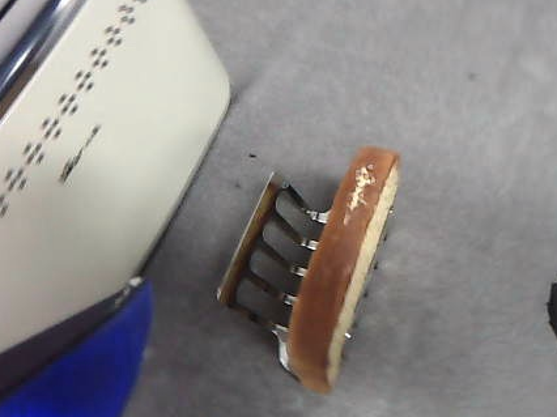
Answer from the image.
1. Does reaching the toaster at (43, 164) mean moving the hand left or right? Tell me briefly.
The toaster at (43, 164)? left.
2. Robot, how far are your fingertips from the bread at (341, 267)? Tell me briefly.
11.4 cm away.
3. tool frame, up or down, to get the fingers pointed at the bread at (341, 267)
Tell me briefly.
It's down in the gripper's frame.
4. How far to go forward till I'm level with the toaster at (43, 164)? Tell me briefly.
14.5 cm forward.
